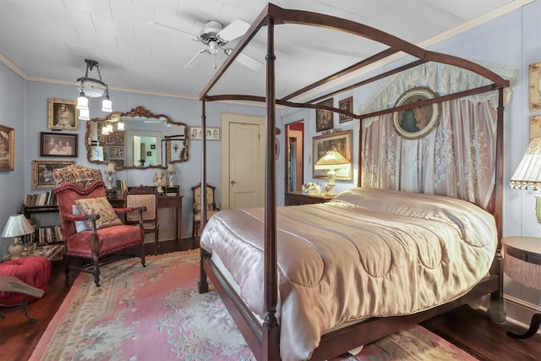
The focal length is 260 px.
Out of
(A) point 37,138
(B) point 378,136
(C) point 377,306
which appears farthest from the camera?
(A) point 37,138

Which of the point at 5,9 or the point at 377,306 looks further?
the point at 5,9

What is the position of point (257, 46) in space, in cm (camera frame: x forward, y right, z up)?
(277, -14, 141)

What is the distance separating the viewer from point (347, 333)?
1.38 meters

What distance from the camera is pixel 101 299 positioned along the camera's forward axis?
2.35 metres

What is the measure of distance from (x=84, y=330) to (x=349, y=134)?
11.5 feet

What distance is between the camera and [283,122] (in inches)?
213

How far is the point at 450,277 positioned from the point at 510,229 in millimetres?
915

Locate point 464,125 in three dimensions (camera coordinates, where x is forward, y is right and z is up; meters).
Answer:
(2.33, 1.72, 0.49)

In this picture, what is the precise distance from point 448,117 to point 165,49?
2.94 meters

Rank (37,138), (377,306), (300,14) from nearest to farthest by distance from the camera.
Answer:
(300,14) < (377,306) < (37,138)

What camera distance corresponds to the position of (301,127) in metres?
6.52

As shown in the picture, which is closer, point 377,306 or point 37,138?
point 377,306

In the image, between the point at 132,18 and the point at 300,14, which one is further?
the point at 132,18

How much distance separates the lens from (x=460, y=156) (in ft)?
7.70

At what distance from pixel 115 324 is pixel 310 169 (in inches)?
135

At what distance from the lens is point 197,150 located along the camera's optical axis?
4.72 m

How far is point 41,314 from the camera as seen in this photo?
6.86 feet

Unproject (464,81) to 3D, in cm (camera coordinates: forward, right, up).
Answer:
(235, 174, 89)

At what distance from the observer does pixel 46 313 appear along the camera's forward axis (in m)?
2.12

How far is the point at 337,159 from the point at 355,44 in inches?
56.8

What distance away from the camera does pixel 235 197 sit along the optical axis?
5.07 metres

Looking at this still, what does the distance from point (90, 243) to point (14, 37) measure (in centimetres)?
216
